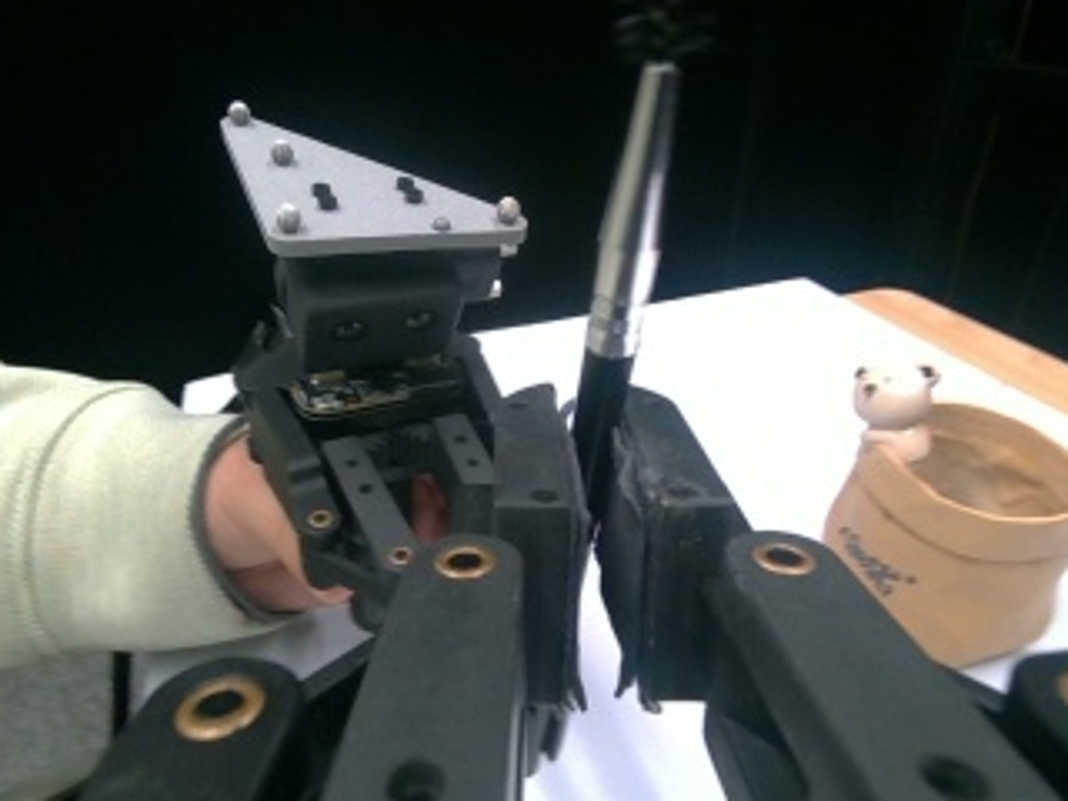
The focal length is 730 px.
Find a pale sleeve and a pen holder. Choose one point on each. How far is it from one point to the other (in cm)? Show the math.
Pale sleeve: pixel (8, 549), depth ≈ 24.9 cm
Pen holder: pixel (956, 528), depth ≈ 24.2 cm
Offset across the image ≈ 32.3 cm
Depth offset = 24.9 - 24.2 = 0.7 cm
Total distance = √(offset across the image² + depth offset²) = √(32.3² + 0.7²) = 32.3 cm
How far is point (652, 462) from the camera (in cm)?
8.6
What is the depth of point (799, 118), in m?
1.232
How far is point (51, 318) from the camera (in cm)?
94.2
